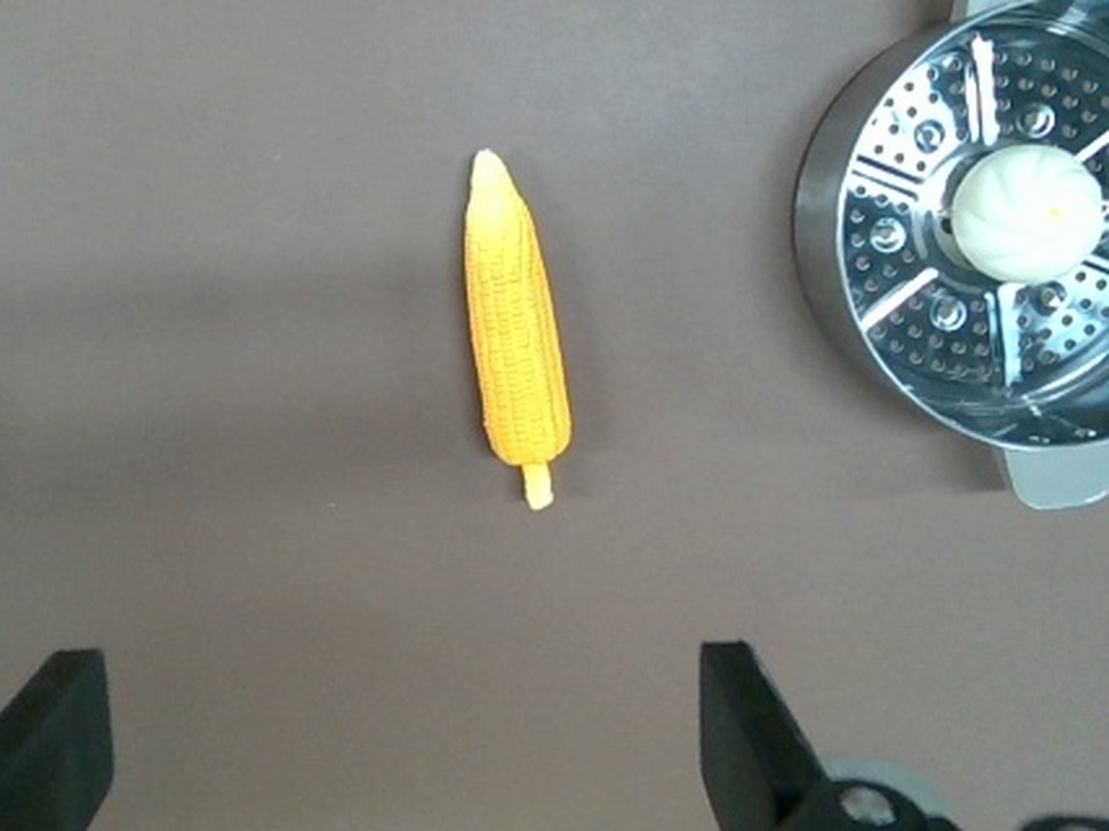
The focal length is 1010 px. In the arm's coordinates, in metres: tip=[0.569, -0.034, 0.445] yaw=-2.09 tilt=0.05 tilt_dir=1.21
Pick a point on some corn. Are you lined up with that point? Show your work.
Corn: at (510, 310)
Spot straight below the gripper: (479, 313)
Offset right in the image ≈ 0.017 m
Offset up in the image ≈ 0.003 m
Image right, in the arm's axes = (cos(yaw), sin(yaw)) = (cos(-2.09), sin(-2.09)) = (-0.496, -0.868)
Image up, in the arm's axes = (-sin(yaw), cos(yaw)) = (0.868, -0.496)
Move = offset right × image right + offset up × image up = 0.017 × (-0.496, -0.868) + 0.003 × (0.868, -0.496) = (-0.006, -0.016) m
Target = tip + move = (0.569, -0.034) + (-0.006, -0.016) = (0.563, -0.050) m
Length of the move = √((-0.006)² + (-0.016)²) = 0.017 m
Lined up (within 0.02 m)? 0.017 < 0.02, so yes
